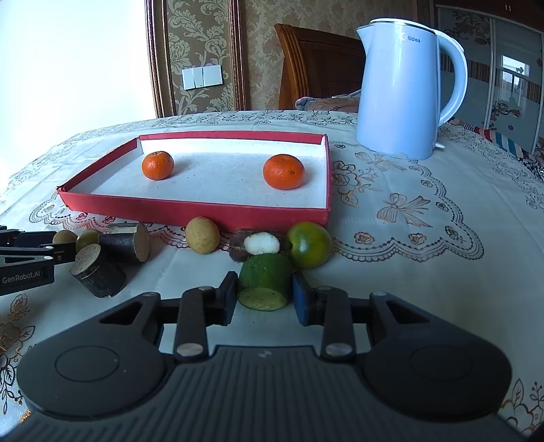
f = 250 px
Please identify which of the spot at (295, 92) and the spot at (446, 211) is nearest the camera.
The spot at (446, 211).

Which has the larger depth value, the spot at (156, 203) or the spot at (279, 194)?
The spot at (279, 194).

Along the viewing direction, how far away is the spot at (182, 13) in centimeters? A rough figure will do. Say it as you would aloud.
Seventy-three centimetres.

